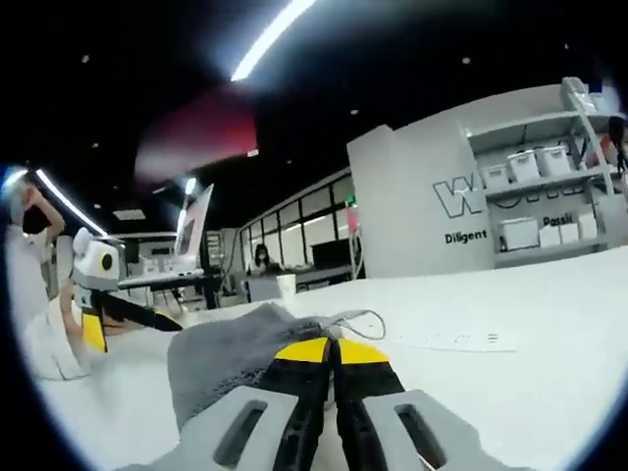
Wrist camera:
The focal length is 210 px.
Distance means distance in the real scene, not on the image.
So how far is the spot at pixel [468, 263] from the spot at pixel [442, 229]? around 0.53 m
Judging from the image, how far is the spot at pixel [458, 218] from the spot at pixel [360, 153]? around 1.65 m
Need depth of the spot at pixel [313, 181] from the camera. around 4.25 m
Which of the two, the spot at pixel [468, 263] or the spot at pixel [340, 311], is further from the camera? the spot at pixel [468, 263]
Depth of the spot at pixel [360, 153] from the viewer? around 2.83 m
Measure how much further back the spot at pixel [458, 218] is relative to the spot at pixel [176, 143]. around 1.54 m
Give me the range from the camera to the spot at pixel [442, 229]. around 2.24 m
